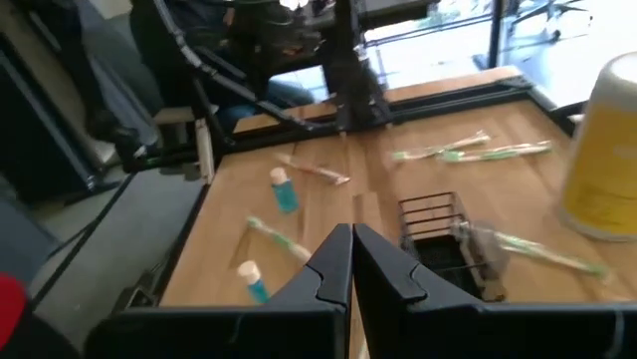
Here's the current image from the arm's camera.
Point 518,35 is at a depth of two hundred ninety-two centimetres.
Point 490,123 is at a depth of sixty-seven centimetres.
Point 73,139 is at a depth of two hundred forty-four centimetres.
